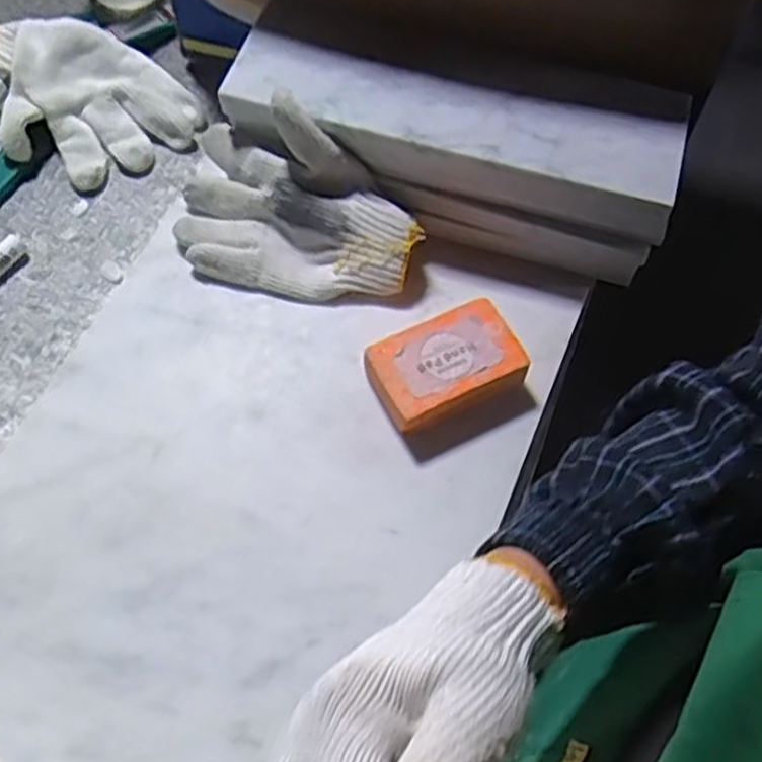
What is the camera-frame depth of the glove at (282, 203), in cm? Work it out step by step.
Edge pixels: (173, 229), (422, 230)
Real size across the line of sight: about 16.8 cm
Size in the image = sqrt((422 - 173)^2 + (230 - 229)^2) = 249 px
Focal length: about 780 px
Depth = focal length * real size / size in the image = 780 * 16.8 / 249 = 52.6 cm
